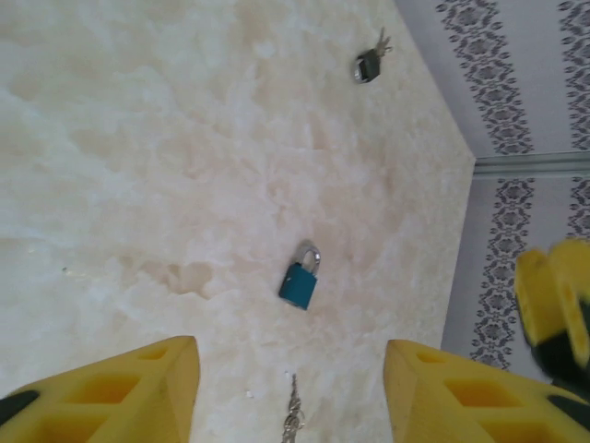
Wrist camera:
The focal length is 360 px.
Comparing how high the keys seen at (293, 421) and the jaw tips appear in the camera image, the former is lower.
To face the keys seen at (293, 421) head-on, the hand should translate 0.1 inches to the right and 10.8 inches down.
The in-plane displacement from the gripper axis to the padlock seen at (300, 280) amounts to 0.4 inches to the right and 5.1 inches down.
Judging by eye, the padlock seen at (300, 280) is 13.8 inches from the camera.
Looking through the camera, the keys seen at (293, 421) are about 14.7 inches away.
